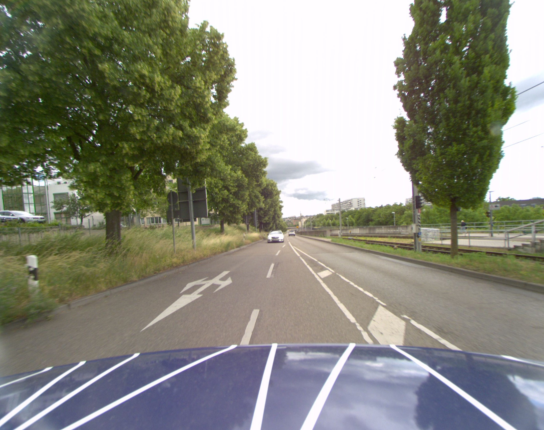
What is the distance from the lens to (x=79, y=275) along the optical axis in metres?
6.12

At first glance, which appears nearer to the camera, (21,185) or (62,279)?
(62,279)

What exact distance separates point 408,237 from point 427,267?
73.8ft

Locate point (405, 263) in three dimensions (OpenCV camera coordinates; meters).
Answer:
(5.57, 2.04, 9.40)

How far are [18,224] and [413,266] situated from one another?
28.4m

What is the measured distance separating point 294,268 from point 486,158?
7697 millimetres

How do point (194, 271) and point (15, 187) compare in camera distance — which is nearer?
point (15, 187)

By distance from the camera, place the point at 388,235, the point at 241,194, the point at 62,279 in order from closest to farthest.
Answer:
the point at 62,279, the point at 241,194, the point at 388,235

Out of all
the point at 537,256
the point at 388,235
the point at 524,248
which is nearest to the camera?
the point at 537,256

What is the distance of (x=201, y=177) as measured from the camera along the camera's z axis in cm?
1045

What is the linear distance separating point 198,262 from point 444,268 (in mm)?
9742

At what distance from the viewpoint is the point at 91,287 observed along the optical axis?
18.7ft

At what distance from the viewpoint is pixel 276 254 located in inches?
581

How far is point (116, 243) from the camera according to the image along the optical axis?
8.98 meters

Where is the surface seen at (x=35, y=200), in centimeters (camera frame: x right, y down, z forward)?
(-4540, -256, 4506)

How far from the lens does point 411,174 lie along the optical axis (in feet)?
32.0

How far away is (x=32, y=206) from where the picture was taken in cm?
4593

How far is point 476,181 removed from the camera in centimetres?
804

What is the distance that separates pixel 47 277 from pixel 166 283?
306 centimetres

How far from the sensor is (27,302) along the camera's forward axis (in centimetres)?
419

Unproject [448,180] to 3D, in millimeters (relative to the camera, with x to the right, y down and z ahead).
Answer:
(6416, -1247, 8343)

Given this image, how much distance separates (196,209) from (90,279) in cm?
877

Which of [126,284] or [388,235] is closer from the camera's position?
[126,284]
